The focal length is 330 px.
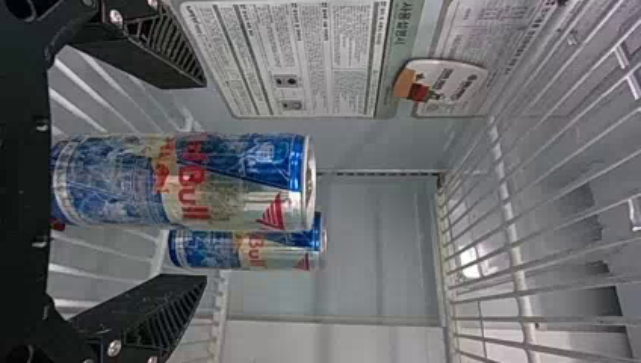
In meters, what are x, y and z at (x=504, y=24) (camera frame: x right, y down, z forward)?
(0.121, -0.105, 0.220)

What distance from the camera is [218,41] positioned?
243 mm

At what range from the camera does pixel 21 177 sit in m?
0.07

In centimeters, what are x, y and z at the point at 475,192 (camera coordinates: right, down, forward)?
(16.1, 1.4, 35.2)

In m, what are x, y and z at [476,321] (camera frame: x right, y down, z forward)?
(0.146, 0.137, 0.316)

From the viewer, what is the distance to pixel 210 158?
0.15m

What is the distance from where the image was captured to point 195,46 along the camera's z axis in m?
0.25

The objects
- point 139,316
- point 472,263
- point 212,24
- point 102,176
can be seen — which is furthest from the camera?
point 472,263

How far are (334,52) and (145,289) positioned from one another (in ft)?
0.66

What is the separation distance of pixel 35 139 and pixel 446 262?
1.327 feet

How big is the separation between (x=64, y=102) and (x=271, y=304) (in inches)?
12.87

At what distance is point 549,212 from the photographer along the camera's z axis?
1.412ft

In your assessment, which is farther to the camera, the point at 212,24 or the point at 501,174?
the point at 501,174

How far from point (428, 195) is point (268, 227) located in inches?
13.64

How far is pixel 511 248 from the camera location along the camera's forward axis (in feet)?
0.81

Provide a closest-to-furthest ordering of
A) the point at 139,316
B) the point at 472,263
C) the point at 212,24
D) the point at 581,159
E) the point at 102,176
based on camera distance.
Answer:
1. the point at 139,316
2. the point at 102,176
3. the point at 212,24
4. the point at 472,263
5. the point at 581,159

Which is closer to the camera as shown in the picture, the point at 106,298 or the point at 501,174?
the point at 501,174

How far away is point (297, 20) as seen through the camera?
0.22 m

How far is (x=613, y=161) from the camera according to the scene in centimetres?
15.2

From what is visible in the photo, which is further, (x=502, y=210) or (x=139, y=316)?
(x=502, y=210)

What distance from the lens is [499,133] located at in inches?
11.22

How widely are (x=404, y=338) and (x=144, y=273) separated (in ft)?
1.15
